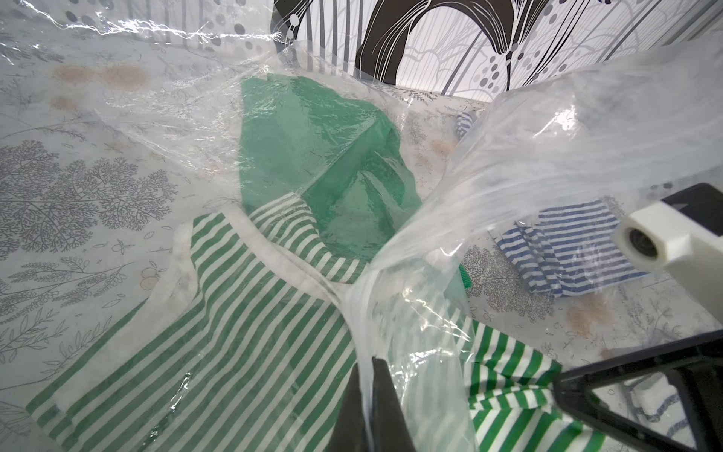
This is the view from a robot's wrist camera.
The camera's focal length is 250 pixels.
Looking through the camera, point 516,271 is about 11 inches away.
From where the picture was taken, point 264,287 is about 7 inches away.
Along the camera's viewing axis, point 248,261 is 7 inches out.
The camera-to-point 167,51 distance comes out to 12 inches.
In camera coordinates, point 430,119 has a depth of 15 inches.
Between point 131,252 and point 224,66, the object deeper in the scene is point 224,66.
